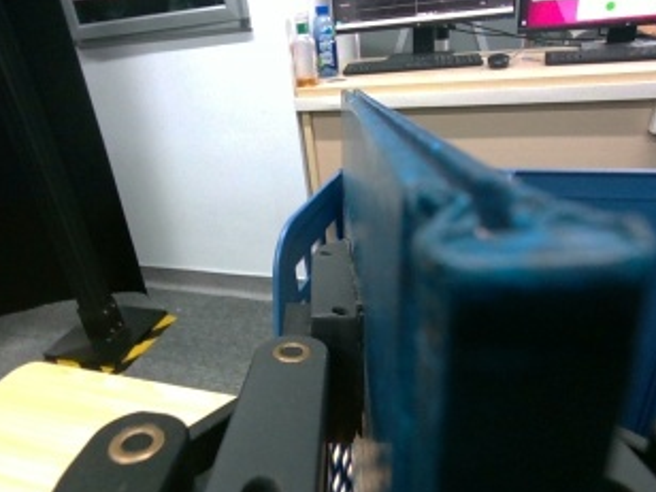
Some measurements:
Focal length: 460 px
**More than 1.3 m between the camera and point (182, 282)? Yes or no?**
yes

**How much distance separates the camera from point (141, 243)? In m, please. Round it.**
1.83 m

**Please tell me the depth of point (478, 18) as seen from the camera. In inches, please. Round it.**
60 in

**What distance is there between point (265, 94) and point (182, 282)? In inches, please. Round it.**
34 in

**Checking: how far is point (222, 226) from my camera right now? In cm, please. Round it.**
167 cm

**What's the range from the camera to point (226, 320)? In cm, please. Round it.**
162 cm

